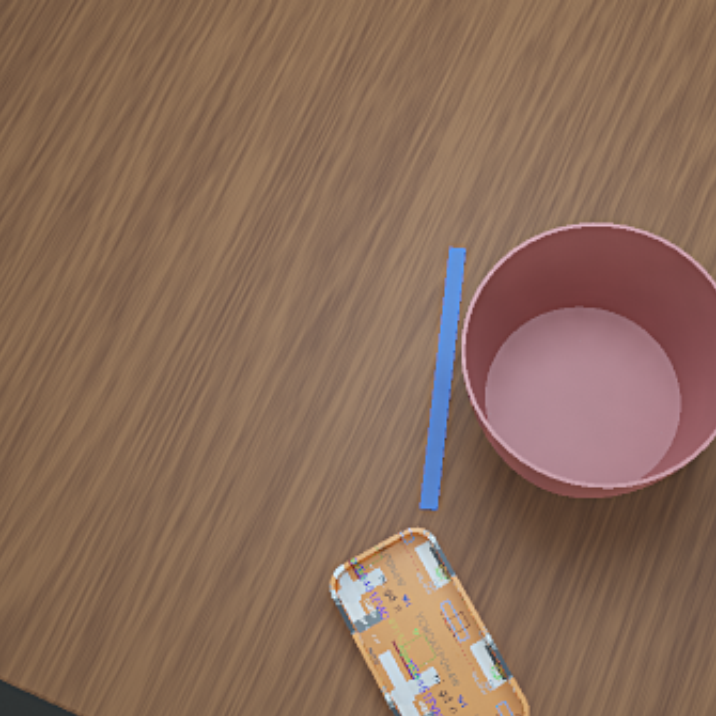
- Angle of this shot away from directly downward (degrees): 19
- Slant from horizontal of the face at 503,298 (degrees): 82
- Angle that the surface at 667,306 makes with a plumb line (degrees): 9
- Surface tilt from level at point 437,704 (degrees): 0
